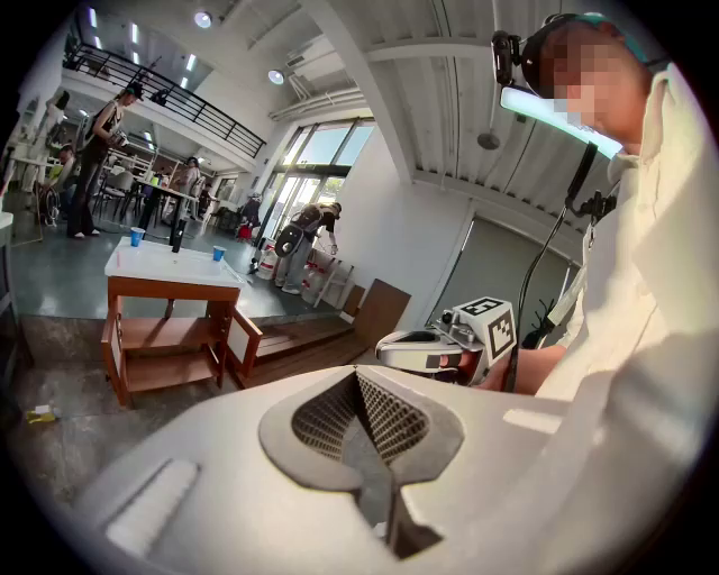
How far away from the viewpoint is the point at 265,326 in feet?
4.96

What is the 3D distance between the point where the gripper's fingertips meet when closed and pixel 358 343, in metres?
2.30

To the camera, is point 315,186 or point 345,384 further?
point 315,186

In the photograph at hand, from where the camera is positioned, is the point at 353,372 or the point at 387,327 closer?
the point at 353,372

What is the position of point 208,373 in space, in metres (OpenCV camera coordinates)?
(-0.910, 0.550, 0.780)

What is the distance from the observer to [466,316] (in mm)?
204

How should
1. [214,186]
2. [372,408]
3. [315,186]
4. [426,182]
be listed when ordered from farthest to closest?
[214,186]
[315,186]
[426,182]
[372,408]

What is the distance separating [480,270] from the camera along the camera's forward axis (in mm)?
2082

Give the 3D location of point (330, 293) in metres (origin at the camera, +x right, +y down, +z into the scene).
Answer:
(-0.395, 0.143, 2.656)

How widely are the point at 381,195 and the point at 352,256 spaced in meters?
1.15

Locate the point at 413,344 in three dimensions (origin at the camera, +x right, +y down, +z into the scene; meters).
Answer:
(0.074, 0.076, 0.204)

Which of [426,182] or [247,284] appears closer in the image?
[247,284]

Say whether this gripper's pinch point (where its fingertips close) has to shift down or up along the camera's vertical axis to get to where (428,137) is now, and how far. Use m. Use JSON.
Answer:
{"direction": "up", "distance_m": 1.879}

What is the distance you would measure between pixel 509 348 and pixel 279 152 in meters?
6.58

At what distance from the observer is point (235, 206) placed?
440.8cm

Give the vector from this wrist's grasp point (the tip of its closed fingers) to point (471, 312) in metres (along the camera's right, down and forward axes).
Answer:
(0.150, -0.015, 0.095)

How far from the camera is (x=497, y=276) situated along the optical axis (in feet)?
6.48

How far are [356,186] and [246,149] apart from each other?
4.78 m

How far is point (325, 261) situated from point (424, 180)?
6.673 ft

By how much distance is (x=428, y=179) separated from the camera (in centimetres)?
228.6

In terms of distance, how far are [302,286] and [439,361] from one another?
2.52m

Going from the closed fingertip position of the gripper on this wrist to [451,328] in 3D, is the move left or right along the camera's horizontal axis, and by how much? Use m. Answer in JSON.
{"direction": "right", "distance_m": 0.127}

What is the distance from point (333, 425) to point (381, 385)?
3.7 centimetres

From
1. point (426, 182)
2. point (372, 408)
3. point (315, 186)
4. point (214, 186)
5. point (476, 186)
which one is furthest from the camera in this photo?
point (214, 186)

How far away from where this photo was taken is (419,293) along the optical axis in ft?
7.64

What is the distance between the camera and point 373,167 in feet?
9.06

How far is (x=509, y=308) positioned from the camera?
0.18 m
